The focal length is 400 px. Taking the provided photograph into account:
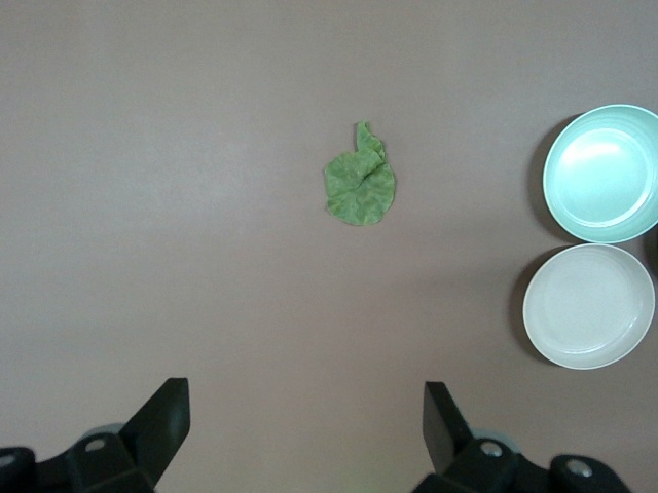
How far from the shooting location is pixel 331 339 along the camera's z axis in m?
0.637

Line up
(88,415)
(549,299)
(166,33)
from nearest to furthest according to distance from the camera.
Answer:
(166,33)
(549,299)
(88,415)

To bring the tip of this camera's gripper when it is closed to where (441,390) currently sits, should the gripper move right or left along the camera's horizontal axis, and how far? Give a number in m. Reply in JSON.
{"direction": "right", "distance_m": 0.048}

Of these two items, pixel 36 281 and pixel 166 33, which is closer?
pixel 166 33

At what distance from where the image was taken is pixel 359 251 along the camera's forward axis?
2.022ft

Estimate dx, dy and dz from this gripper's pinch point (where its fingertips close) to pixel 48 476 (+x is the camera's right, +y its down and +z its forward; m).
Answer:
(-0.064, -0.003, -0.060)

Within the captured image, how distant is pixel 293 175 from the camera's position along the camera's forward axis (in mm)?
601

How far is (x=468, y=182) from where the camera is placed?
1.964 feet

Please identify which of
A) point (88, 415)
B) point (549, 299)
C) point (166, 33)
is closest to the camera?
point (166, 33)

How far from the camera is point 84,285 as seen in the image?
63.0 cm

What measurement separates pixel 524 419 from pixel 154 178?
2.318 ft

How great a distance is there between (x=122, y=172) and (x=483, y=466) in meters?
0.643

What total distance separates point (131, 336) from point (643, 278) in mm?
801

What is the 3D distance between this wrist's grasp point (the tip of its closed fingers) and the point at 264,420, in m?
0.551

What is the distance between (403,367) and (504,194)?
1.024ft

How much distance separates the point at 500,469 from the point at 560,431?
69.6 cm

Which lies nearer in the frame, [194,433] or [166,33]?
[166,33]

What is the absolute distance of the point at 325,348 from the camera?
0.639 metres

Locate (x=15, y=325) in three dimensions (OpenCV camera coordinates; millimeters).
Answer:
(-514, 121, 641)

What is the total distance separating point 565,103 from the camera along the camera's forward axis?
1.901 feet

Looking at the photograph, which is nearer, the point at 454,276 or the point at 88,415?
the point at 454,276

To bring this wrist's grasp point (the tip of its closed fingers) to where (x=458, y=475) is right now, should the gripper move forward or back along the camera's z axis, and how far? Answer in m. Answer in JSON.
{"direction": "back", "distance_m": 0.070}

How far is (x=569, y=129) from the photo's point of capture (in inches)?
22.10

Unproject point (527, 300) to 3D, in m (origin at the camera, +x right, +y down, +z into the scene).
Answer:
(0.299, 0.076, 0.605)

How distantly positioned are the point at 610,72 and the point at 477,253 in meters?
0.320

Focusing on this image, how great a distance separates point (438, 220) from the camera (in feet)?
1.994

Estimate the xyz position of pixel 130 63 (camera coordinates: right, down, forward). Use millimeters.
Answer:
(-297, -276, 580)
